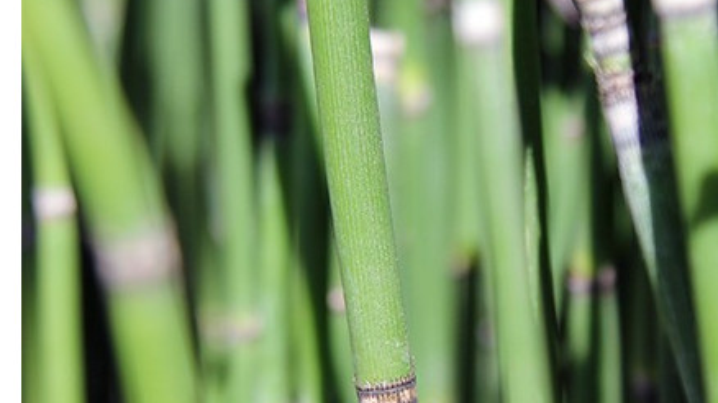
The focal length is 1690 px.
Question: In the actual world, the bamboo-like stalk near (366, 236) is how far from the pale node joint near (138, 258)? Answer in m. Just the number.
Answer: 0.029

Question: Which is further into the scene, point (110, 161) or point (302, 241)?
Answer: point (302, 241)

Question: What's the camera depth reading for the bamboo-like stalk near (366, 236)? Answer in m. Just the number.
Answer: 0.217

